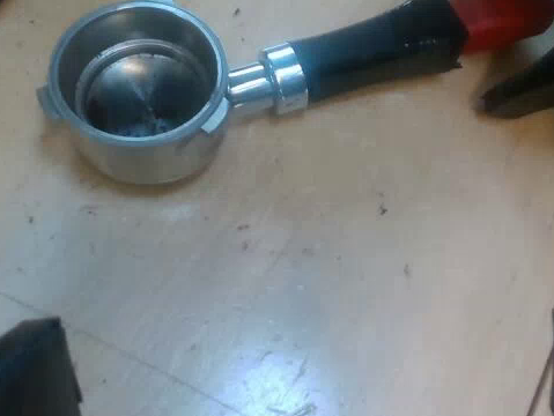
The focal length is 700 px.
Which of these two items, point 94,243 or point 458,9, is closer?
point 94,243

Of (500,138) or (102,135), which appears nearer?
(102,135)

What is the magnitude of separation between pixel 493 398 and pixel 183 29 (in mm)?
172

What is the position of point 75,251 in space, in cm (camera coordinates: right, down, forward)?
(-7.1, 1.5, 25.2)

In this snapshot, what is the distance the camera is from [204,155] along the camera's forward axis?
0.252 metres

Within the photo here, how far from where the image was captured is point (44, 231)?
25.3 centimetres

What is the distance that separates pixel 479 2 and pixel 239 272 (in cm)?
14.8

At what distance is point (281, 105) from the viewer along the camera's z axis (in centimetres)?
26.9

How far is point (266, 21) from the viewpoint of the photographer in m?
0.301

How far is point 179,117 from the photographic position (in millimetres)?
256

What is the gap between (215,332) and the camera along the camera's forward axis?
24.8 centimetres

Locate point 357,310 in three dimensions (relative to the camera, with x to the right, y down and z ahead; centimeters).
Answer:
(3.0, 3.8, 25.8)

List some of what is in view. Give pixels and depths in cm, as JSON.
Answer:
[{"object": "light wooden tabletop", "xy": [353, 288], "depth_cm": 26.2}, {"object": "metal holder", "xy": [139, 91], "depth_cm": 25.8}]

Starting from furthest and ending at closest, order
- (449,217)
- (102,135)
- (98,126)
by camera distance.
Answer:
(449,217), (98,126), (102,135)

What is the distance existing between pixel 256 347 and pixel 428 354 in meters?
0.063

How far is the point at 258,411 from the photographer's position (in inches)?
9.45

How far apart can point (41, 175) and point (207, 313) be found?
0.262 feet

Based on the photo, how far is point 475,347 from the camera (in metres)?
0.260
